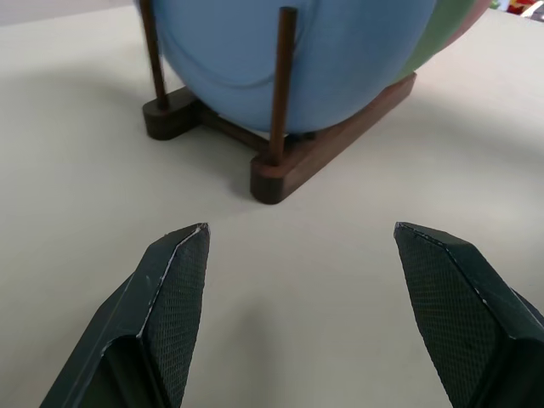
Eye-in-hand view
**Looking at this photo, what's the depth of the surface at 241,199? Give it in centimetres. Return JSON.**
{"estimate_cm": 20.0}

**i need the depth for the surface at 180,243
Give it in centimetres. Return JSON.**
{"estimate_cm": 8.0}

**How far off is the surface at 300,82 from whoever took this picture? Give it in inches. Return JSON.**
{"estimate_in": 6.3}

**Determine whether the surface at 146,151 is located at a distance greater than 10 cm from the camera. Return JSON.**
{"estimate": true}

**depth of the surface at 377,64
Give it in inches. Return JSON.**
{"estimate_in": 5.9}

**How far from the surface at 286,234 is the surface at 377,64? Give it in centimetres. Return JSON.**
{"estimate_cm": 9.4}

